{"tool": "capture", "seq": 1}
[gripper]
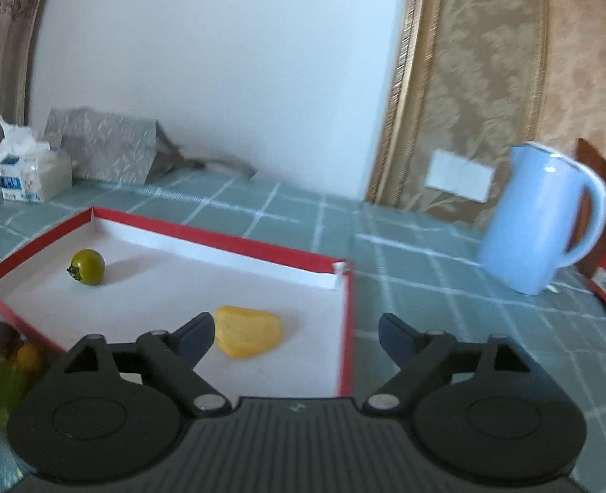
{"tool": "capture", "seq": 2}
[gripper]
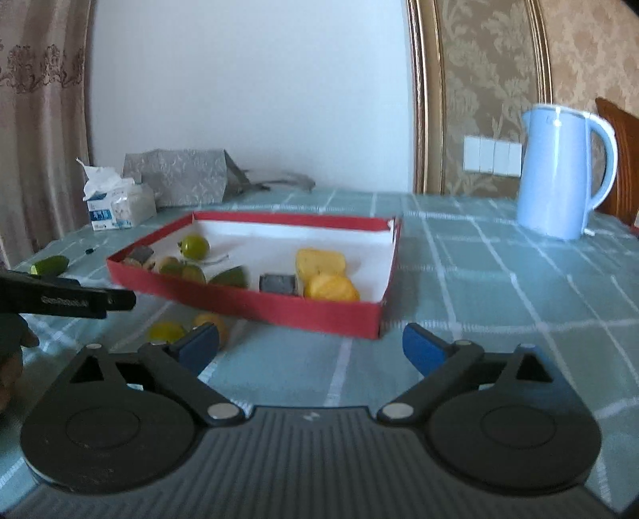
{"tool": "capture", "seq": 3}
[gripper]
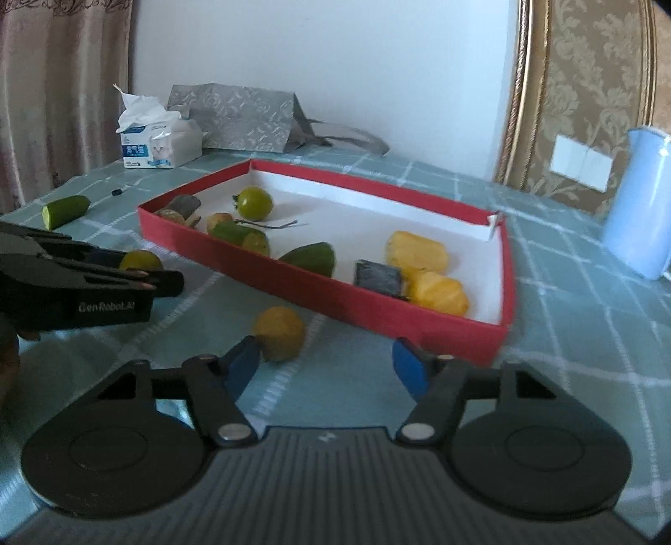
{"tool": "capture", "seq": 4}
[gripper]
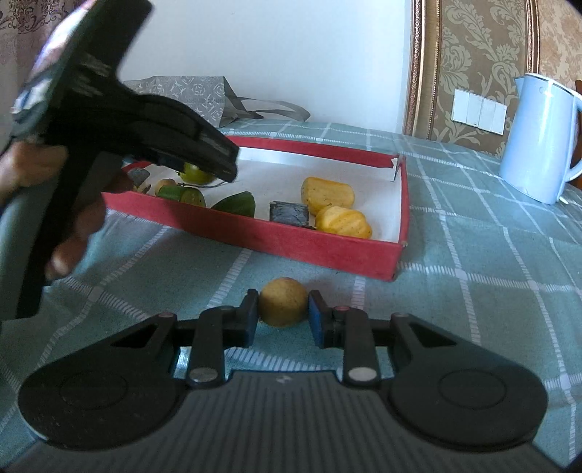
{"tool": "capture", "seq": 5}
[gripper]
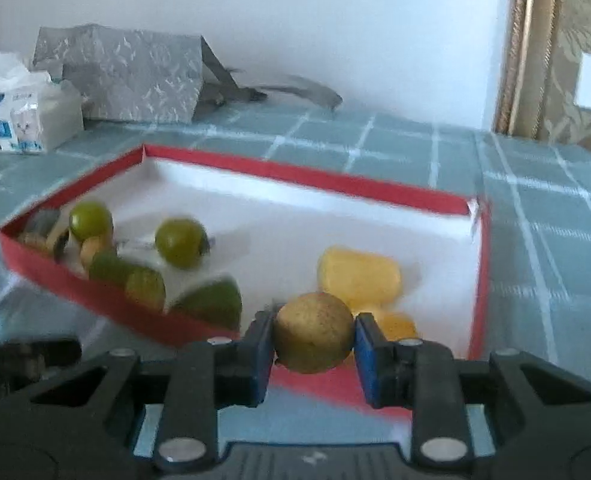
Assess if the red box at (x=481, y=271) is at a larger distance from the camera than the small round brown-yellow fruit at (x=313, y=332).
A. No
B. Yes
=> B. Yes
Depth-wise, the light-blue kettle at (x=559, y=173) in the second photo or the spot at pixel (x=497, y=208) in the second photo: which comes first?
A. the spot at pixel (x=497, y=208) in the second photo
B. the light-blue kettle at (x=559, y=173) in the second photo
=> B. the light-blue kettle at (x=559, y=173) in the second photo
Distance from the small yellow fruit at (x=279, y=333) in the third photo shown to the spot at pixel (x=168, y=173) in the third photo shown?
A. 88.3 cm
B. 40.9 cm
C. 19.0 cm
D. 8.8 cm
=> B. 40.9 cm
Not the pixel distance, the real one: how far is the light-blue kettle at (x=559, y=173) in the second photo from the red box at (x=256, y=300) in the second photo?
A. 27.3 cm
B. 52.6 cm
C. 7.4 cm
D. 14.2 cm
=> B. 52.6 cm
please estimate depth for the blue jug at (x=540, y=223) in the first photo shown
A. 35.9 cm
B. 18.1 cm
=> A. 35.9 cm
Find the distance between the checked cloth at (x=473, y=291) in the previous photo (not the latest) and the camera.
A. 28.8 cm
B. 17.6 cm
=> B. 17.6 cm
